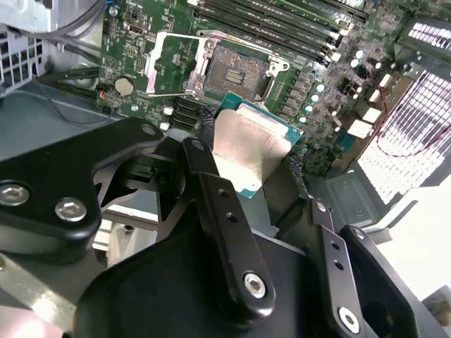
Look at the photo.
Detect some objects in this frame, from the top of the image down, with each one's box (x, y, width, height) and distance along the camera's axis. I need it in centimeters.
green motherboard: [97, 0, 336, 176], 29.6 cm
black RAM slot: [231, 0, 109, 38], 27.1 cm
black RAM slot: [210, 1, 118, 50], 26.8 cm
black RAM slot: [197, 4, 125, 58], 28.3 cm
black cable: [64, 44, 36, 21], 31.1 cm
metal CPU socket: [204, 46, 63, 55], 30.0 cm
black cable: [38, 67, 61, 15], 31.8 cm
black cable: [40, 82, 57, 21], 33.7 cm
black RAM slot: [174, 99, 27, 12], 32.3 cm
black RAM slot: [174, 103, 25, 11], 32.6 cm
black RAM slot: [171, 115, 25, 13], 33.4 cm
black RAM slot: [171, 119, 23, 13], 33.5 cm

